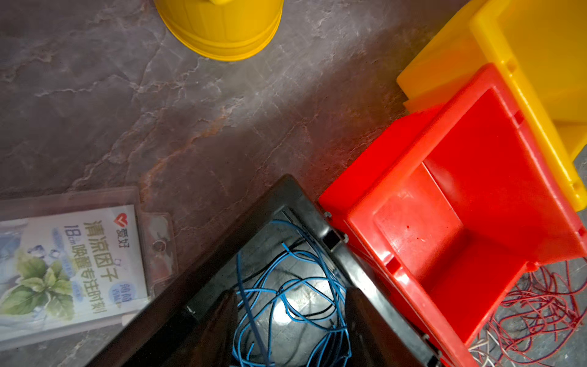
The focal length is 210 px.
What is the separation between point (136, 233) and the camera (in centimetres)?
14.3

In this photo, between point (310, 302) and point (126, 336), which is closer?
point (126, 336)

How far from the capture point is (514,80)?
117 mm

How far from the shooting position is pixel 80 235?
13.4cm

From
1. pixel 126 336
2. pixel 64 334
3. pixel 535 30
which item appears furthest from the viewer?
pixel 535 30

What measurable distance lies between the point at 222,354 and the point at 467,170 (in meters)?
0.196

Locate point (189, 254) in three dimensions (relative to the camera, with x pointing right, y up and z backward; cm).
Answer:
(-7.6, -5.0, -15.4)

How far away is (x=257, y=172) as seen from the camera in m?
0.163

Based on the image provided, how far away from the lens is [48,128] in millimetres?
133

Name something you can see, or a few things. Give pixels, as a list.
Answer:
- blue cables (295, 286)
- clear plastic packet (69, 263)

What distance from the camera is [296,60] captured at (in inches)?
6.61

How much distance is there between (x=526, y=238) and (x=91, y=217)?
0.319 metres

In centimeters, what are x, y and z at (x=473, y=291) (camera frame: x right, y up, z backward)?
(15.9, -9.0, -18.0)

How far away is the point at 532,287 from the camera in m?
0.235

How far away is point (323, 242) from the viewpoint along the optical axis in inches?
3.70

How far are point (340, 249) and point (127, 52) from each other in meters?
0.182

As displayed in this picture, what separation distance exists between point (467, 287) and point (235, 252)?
21.6cm
